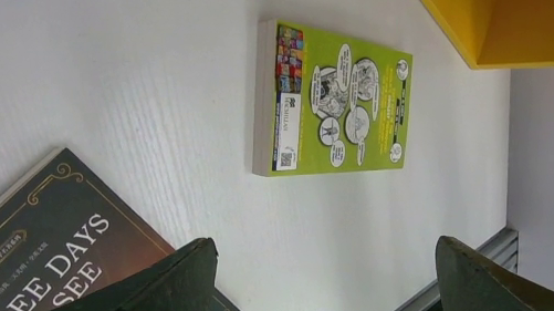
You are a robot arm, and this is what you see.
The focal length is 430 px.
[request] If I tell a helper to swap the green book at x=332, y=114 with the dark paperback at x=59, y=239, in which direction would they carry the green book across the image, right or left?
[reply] left
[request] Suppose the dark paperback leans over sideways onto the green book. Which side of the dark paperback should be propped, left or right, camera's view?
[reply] right
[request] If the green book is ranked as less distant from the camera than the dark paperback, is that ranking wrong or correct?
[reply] wrong
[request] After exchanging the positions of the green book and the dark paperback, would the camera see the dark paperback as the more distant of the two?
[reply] yes
